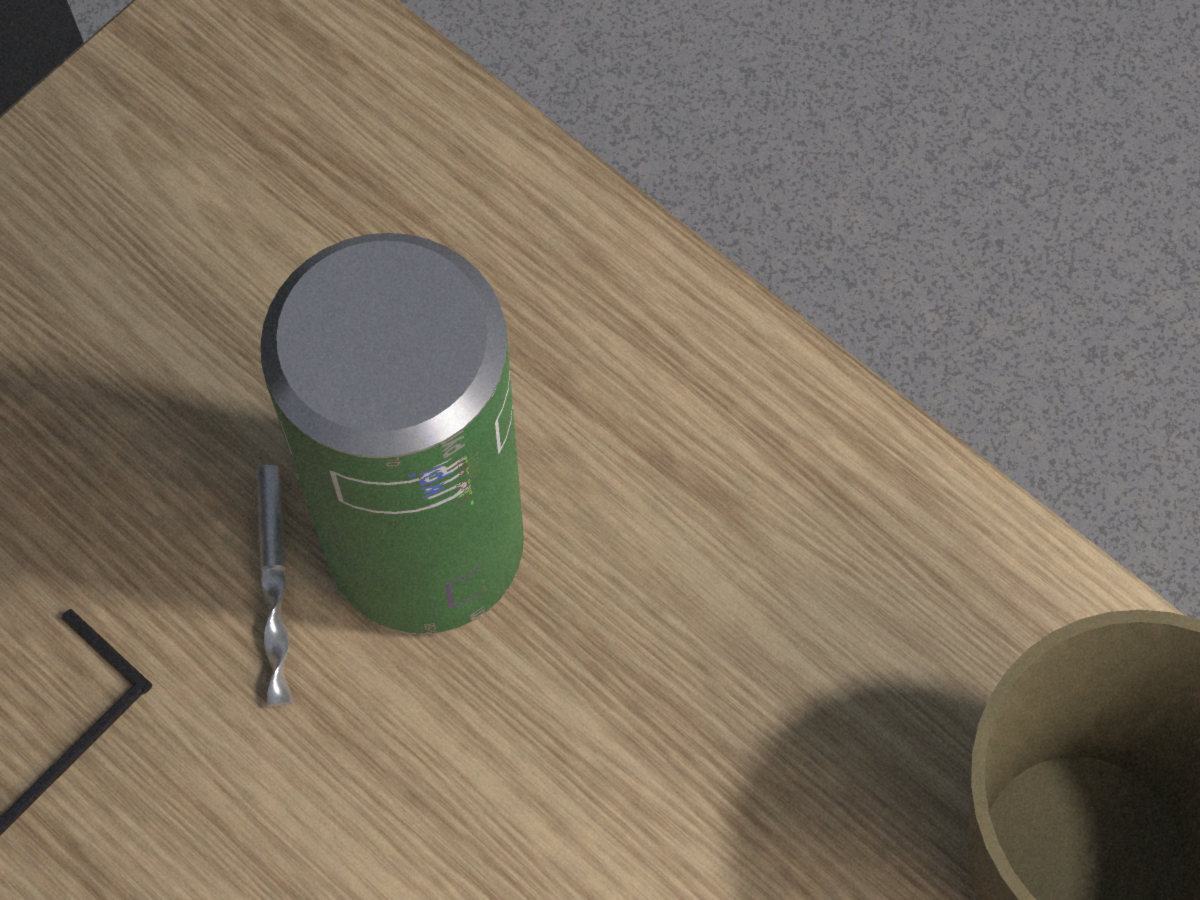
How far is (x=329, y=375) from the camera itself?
0.456 m

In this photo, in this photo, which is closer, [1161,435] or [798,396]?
[798,396]

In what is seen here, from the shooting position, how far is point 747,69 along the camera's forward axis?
1500 millimetres

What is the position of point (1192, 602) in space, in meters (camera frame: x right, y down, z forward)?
(0.373, 0.096, 1.355)

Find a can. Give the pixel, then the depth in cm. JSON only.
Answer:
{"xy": [400, 426], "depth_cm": 45.1}

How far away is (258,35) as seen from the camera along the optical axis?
0.644 metres

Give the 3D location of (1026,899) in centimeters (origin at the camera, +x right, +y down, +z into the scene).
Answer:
(9.3, 9.8, 46.8)

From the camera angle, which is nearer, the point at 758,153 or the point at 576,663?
the point at 576,663

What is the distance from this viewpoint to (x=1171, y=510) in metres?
1.378

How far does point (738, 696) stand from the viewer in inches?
22.36

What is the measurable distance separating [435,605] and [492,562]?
0.76 inches

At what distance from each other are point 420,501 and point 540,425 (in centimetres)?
12.1

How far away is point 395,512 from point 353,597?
0.083 metres

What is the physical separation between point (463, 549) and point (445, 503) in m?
0.034

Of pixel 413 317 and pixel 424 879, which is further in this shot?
pixel 424 879

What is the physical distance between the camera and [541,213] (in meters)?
0.622

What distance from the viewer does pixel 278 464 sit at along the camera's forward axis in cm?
59.2

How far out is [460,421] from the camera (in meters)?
0.455
